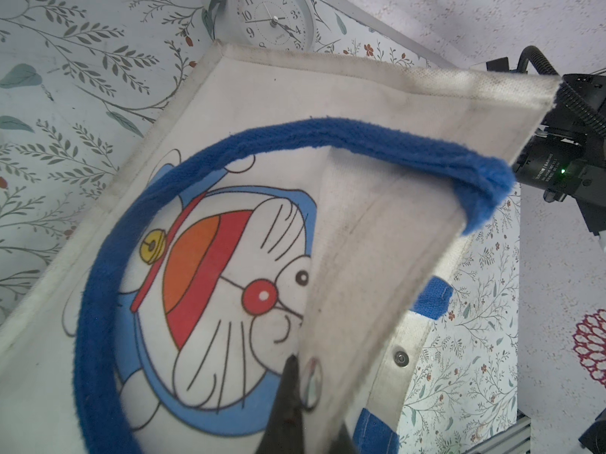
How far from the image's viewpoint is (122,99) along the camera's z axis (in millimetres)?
260

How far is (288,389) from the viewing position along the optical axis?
75 mm

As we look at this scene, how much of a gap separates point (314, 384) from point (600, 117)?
37.7 centimetres

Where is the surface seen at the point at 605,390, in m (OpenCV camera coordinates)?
(0.647, 0.326, 0.529)

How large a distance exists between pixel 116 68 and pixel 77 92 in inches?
1.67

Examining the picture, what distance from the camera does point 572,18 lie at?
0.422 meters

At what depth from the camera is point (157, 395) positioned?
125 millimetres

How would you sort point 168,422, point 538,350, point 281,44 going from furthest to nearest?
point 538,350 > point 281,44 > point 168,422

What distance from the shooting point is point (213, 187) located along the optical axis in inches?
6.25

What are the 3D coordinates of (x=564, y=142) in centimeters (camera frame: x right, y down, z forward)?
(30.4, -9.2, 28.7)

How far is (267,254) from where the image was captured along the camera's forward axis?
0.433 feet

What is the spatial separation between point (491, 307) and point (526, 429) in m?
0.350

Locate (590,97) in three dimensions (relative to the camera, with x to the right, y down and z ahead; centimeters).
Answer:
(29.8, -12.6, 25.5)

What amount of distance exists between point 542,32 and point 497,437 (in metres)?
0.780

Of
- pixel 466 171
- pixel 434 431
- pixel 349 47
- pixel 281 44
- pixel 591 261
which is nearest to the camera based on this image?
pixel 466 171

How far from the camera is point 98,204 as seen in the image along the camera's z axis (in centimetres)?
23.2

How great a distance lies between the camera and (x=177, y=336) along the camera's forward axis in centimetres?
13.1

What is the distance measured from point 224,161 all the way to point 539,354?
86.2cm

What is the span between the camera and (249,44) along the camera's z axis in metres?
0.271

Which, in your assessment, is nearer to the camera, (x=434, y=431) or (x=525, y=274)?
(x=434, y=431)

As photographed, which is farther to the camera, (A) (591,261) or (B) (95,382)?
(A) (591,261)

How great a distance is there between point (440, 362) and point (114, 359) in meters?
0.510

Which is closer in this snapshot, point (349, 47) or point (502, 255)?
point (349, 47)
